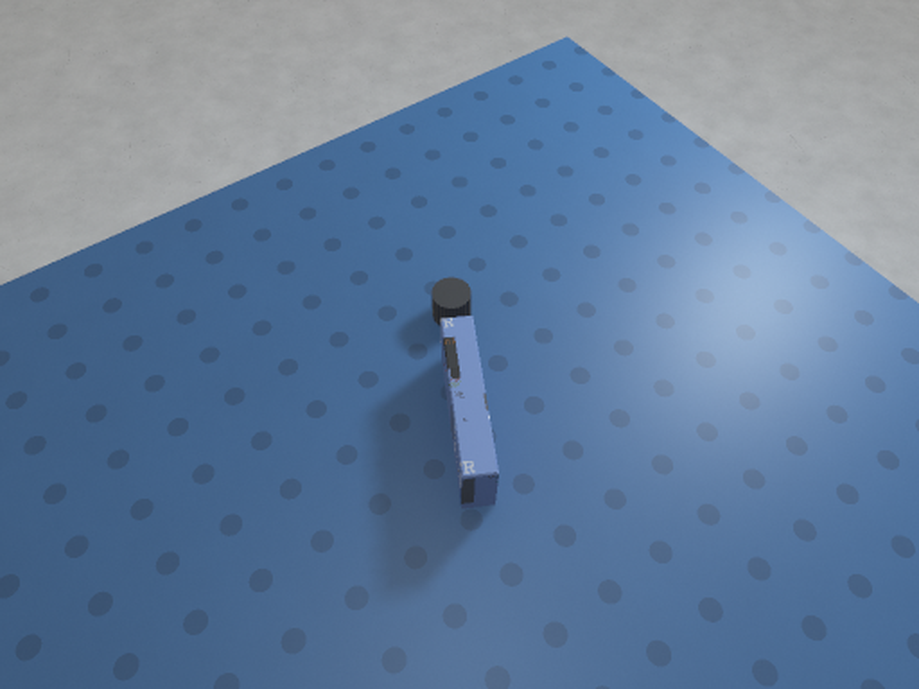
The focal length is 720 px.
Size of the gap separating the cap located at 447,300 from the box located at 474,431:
19mm
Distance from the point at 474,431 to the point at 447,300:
94mm
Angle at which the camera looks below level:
56 degrees
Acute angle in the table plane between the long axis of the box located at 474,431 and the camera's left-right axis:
83 degrees
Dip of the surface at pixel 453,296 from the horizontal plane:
1 degree
